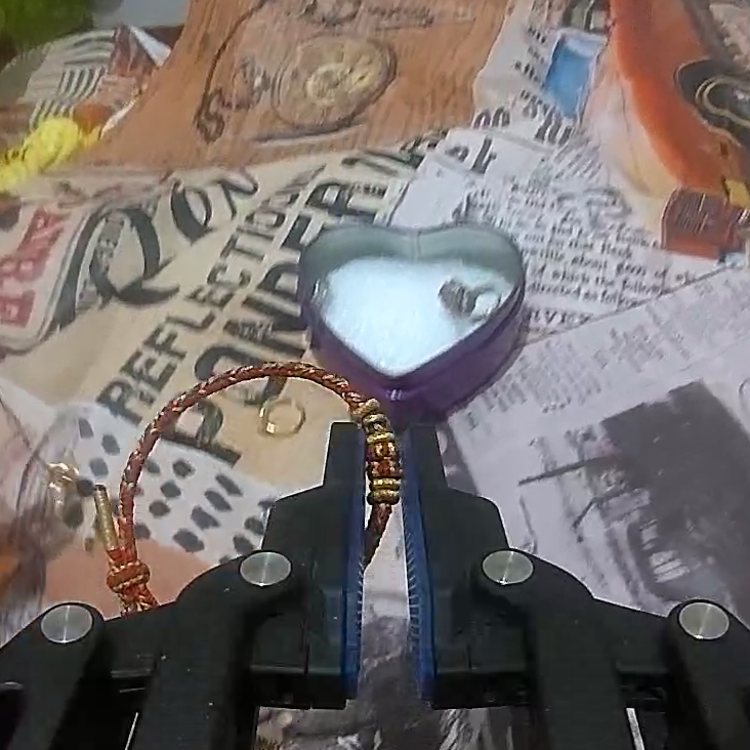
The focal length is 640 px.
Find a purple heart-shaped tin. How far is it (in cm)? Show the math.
Position in the image: (416, 317)
Edges: (307, 325), (522, 325)
Size in pixels = 522 − 307 = 215 px
Physical size ≈ 8.9 cm
Distance from the camera = focal length × physical size ÷ size in pixels = 640 × 8.9 ÷ 215 = 26.5 cm
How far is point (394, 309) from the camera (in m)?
0.268
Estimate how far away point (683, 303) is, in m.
0.284
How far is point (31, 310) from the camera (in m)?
0.338
